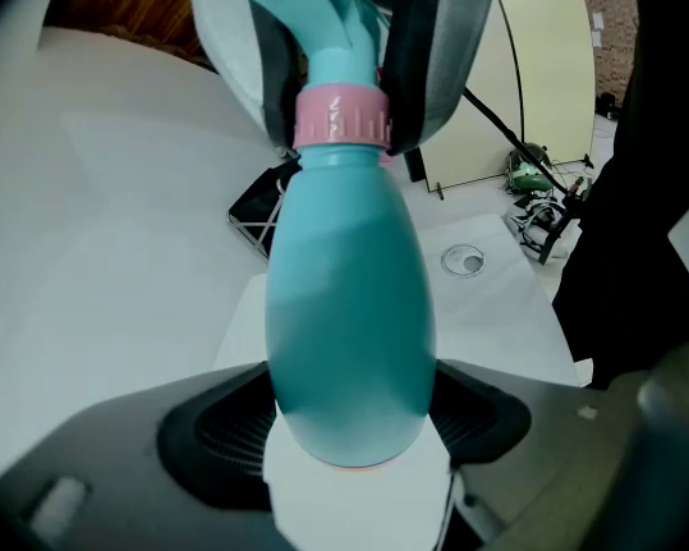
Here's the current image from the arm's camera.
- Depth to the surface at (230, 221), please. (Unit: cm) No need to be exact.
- about 119 centimetres
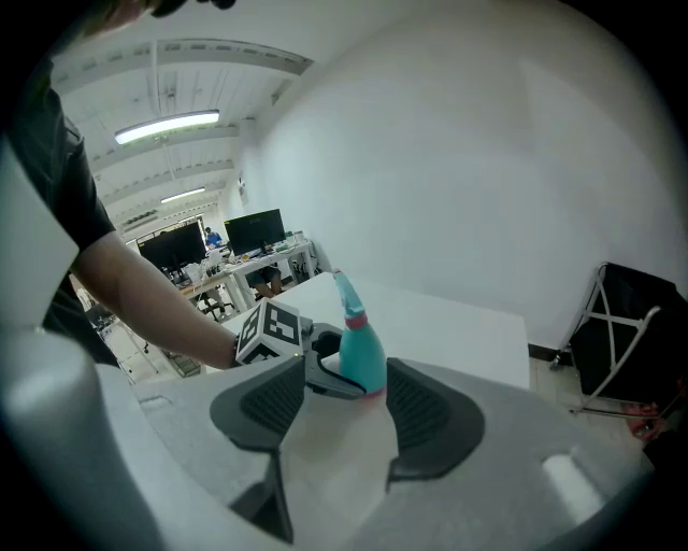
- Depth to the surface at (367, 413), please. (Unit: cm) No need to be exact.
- about 21 centimetres
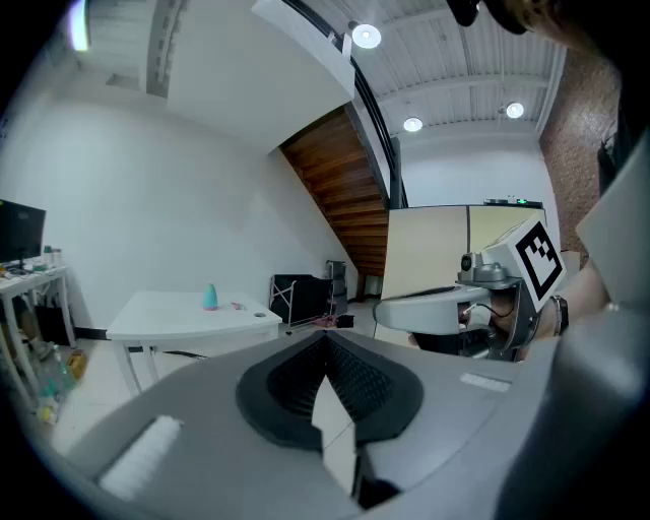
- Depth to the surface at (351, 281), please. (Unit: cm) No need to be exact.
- about 379 centimetres
